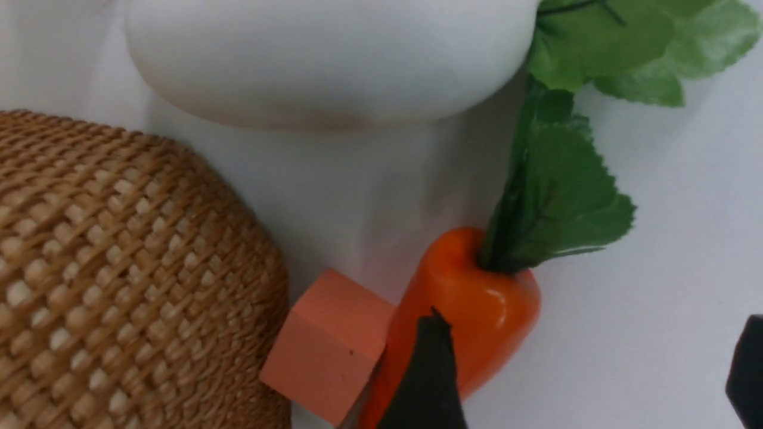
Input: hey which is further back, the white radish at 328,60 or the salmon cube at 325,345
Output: It would be the salmon cube.
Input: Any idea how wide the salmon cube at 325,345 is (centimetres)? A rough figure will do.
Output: About 3cm, judging by the image.
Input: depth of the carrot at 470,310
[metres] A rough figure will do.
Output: Roughly 0.15m from the viewpoint.
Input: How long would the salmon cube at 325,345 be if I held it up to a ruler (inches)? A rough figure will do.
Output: Probably 2in.
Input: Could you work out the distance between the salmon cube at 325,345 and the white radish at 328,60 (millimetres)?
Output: They're about 88mm apart.
